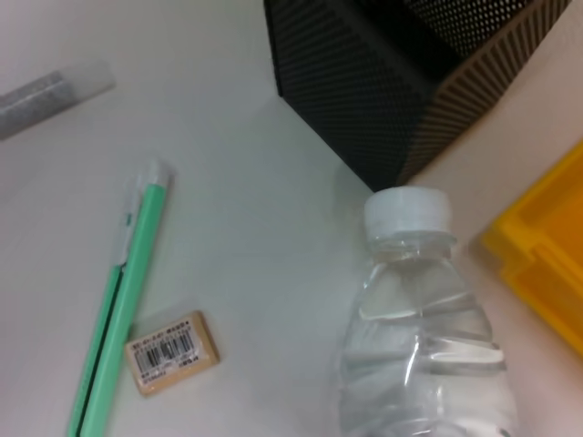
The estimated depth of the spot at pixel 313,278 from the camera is 23.1 centimeters.
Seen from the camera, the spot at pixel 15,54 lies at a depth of 26.0 centimeters.
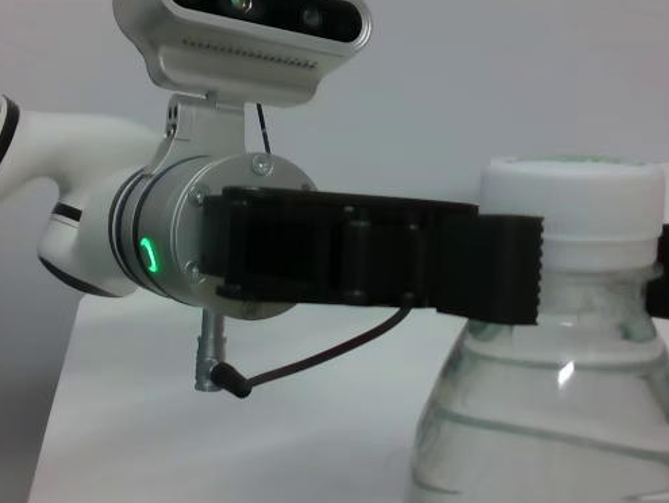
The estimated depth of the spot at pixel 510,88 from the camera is 76.1 centimeters.
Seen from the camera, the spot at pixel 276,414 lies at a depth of 52.2 centimeters.
